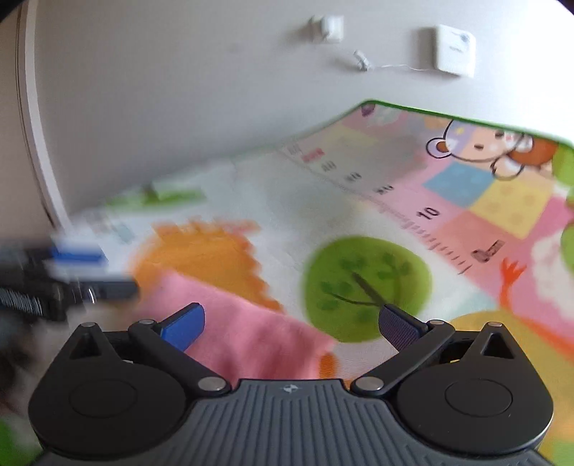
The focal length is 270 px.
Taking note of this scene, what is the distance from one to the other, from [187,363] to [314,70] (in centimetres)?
83.1

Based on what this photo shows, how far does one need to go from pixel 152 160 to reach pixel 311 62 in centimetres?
66.8

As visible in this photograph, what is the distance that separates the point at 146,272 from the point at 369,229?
0.995ft

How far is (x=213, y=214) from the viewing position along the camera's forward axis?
49.5 centimetres

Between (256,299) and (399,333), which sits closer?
(399,333)

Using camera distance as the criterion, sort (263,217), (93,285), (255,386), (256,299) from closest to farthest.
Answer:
(255,386), (93,285), (256,299), (263,217)

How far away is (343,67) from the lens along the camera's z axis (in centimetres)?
65.7

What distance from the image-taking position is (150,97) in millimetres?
736

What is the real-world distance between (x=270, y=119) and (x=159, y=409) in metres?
0.852

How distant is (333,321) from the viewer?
249mm

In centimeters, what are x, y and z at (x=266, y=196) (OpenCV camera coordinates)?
(-5.5, -9.6, 52.5)

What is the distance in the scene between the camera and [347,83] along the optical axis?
2.246 feet

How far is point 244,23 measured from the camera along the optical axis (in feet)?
1.945

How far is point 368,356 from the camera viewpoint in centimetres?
20.7

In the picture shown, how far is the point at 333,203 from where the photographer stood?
42.4 centimetres

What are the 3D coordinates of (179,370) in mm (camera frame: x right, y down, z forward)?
(-30, 33, 60)

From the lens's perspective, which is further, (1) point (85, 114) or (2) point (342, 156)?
(1) point (85, 114)

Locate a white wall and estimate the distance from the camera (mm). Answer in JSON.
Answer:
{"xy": [179, 90], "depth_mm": 725}

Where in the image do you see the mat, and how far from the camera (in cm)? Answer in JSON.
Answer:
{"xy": [395, 215], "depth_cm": 34.1}
